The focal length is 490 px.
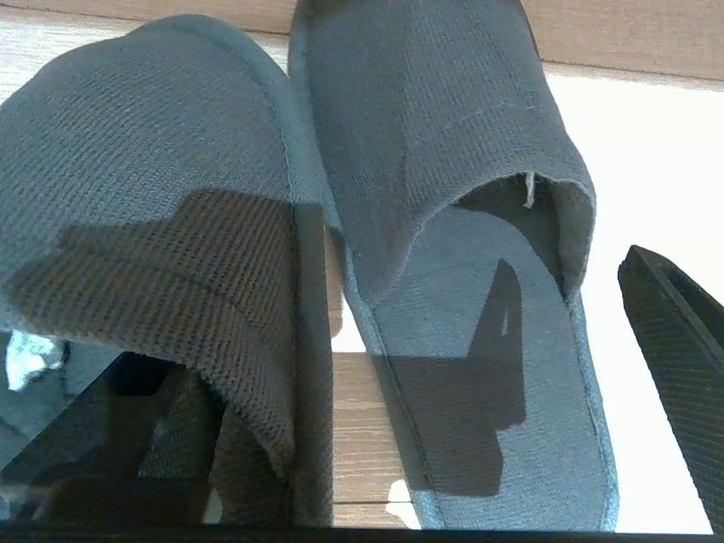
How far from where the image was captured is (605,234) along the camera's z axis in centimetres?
22.3

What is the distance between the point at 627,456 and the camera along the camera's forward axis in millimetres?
201

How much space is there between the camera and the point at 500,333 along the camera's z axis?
206mm

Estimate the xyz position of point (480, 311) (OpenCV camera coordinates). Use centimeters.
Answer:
(5.1, 1.7, 20.7)

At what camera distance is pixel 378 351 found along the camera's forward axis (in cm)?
20.2

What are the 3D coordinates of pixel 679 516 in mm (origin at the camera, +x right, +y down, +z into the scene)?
(137, 106, 197)

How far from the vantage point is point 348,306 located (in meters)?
0.205

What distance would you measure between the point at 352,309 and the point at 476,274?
5.6cm

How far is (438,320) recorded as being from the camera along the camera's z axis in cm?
20.6

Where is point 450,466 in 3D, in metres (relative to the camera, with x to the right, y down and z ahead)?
(0.037, 0.080, 0.196)

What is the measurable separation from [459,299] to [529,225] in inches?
1.88

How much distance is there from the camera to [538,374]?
205 mm

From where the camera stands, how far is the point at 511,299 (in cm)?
20.9

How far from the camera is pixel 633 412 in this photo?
0.671 feet

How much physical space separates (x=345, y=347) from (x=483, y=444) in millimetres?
70

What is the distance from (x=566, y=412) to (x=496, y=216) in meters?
0.091

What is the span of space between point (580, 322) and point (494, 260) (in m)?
0.047
